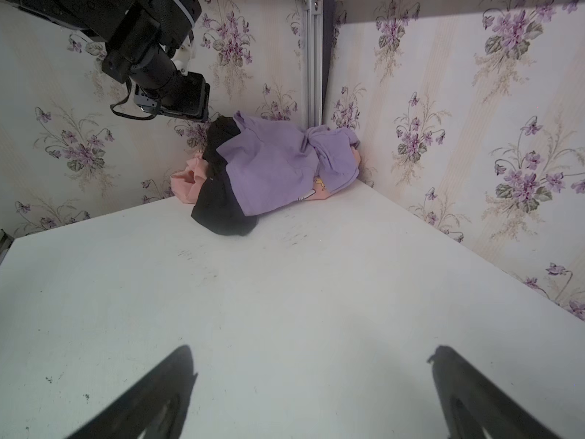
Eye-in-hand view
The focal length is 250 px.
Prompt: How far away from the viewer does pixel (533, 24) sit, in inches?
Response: 12.2

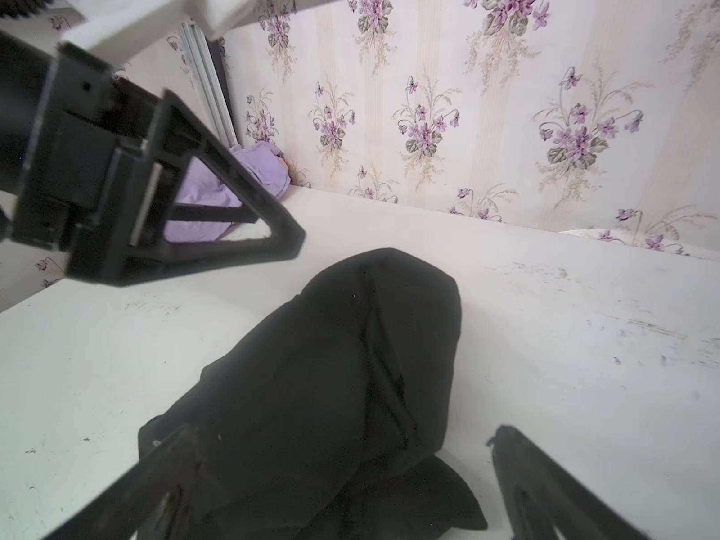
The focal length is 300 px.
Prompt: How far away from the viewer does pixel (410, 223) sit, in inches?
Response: 21.7

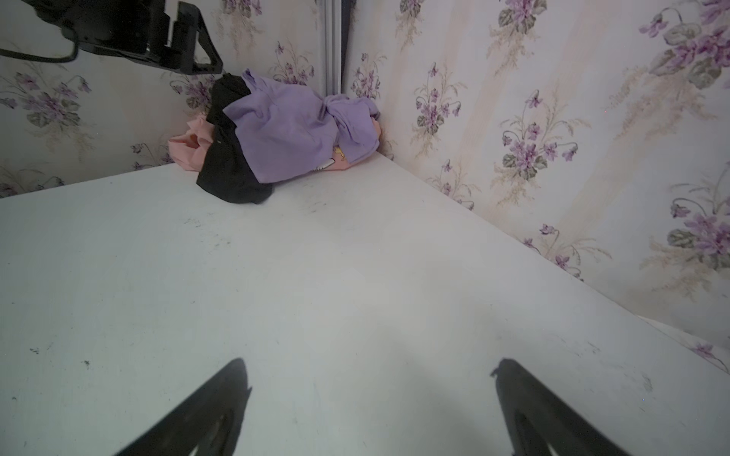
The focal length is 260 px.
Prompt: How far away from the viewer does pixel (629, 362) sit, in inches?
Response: 11.7

